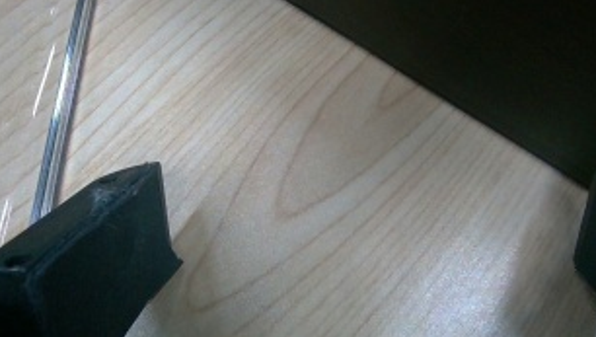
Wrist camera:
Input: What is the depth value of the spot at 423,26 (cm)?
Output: 9.5
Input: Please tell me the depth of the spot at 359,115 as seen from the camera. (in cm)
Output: 11.0
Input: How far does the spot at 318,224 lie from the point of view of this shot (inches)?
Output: 3.9
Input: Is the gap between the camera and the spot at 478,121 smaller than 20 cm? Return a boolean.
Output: true
